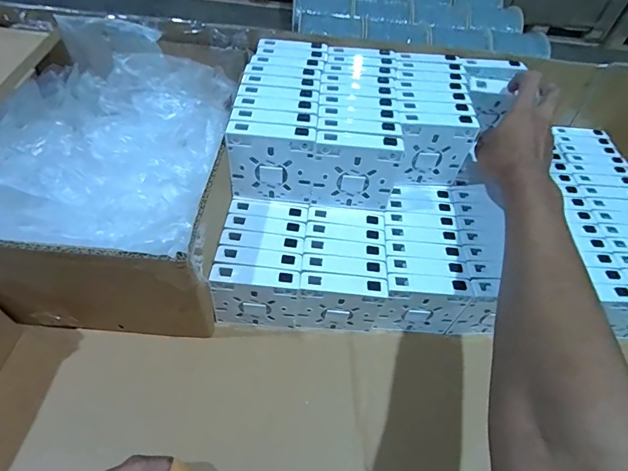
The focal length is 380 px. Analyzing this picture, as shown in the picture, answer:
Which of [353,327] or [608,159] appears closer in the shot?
[353,327]

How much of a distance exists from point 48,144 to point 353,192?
1.043 ft

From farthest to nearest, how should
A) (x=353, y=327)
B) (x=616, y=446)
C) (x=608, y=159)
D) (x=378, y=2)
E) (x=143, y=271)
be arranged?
(x=378, y=2) > (x=608, y=159) > (x=353, y=327) > (x=143, y=271) > (x=616, y=446)

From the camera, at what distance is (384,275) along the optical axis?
37.5cm

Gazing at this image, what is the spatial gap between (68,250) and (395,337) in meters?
0.329

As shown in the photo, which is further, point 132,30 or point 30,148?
point 132,30

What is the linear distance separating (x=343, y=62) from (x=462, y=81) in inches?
5.68

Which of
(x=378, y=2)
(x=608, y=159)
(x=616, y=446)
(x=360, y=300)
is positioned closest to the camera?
(x=616, y=446)

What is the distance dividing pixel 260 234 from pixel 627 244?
415mm

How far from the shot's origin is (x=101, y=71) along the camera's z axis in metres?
0.477

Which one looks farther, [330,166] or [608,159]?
[608,159]

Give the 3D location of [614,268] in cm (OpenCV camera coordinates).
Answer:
(32.5, 3.5, 40.6)

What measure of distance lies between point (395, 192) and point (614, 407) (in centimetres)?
29.7

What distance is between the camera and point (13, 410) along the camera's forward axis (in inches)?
13.72

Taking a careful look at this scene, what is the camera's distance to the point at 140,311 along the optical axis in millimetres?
360

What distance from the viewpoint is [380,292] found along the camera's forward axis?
36.3cm

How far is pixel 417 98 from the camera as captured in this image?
0.420 m

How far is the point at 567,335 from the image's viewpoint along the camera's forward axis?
0.230 meters

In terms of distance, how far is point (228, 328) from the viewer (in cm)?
41.5

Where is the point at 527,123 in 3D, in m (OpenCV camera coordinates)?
(0.227, -0.119, 0.399)

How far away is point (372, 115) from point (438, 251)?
15.8 centimetres

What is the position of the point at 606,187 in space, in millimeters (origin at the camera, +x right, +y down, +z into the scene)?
(378, -63, 485)

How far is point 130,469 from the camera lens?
0.905ft
